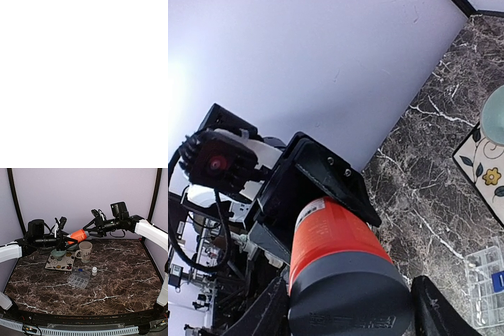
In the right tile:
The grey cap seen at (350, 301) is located 1.2 cm from the end effector's fingertips.
